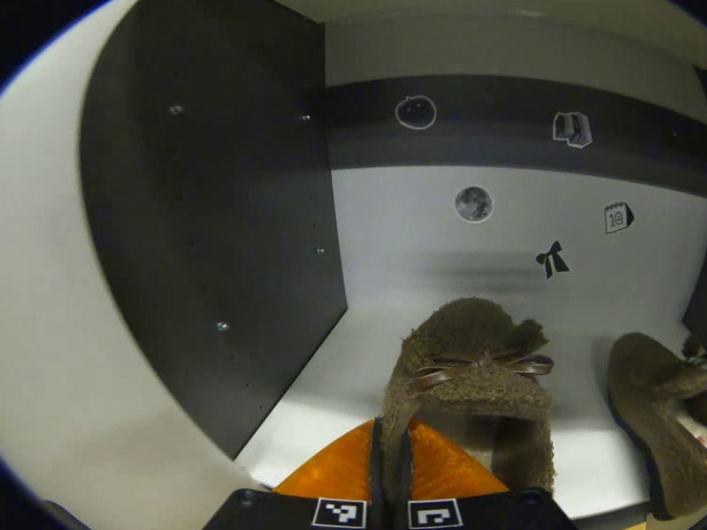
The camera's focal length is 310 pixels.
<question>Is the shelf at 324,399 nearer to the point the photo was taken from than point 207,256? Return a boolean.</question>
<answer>False</answer>
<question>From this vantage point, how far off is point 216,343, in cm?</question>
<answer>18.7 centimeters or so.</answer>
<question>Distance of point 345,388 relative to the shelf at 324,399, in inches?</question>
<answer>The distance is about 1.0 inches.</answer>
